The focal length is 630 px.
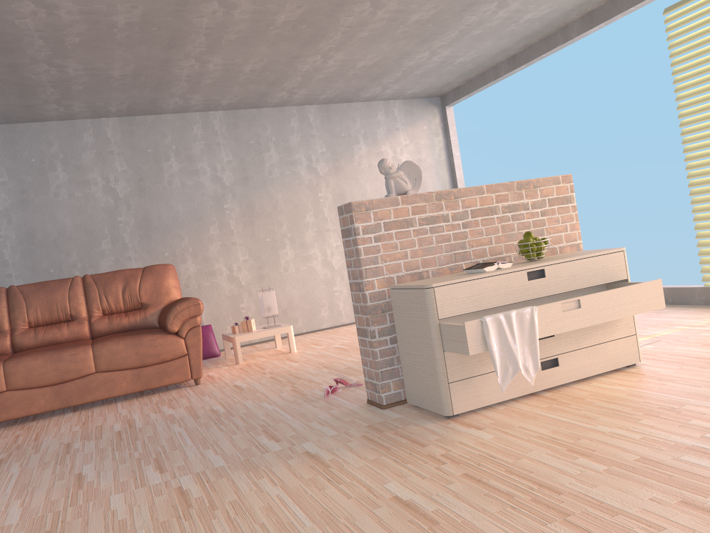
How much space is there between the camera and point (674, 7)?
4.59 m

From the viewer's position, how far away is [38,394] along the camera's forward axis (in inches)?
170

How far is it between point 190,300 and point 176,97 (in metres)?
2.19

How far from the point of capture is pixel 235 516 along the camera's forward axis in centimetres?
212

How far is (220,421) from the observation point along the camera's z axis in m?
3.49

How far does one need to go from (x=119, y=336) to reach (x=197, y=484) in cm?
244

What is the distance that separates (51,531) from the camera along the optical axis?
7.35 feet

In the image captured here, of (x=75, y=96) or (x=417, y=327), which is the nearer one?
(x=417, y=327)

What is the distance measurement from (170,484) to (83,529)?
0.39m

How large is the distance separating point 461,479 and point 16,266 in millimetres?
5147

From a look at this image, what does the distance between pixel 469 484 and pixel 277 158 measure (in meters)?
5.24

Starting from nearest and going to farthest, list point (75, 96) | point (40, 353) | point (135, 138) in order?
point (40, 353), point (75, 96), point (135, 138)

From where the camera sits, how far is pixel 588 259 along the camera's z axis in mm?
3145

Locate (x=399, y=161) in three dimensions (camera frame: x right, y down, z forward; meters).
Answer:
(0.52, -1.23, 7.37)

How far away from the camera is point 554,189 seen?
3648 millimetres

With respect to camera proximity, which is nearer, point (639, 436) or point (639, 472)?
point (639, 472)

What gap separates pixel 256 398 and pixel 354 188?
3667mm

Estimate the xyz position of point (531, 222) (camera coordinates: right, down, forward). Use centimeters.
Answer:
(100, -25, 358)

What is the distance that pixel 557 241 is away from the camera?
143 inches

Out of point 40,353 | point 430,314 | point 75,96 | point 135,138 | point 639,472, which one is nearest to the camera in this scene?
point 639,472

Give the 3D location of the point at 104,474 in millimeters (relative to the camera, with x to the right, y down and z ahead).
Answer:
(-1119, 929, 2830)

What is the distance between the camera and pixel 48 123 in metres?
5.99

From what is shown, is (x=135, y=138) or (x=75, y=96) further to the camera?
(x=135, y=138)
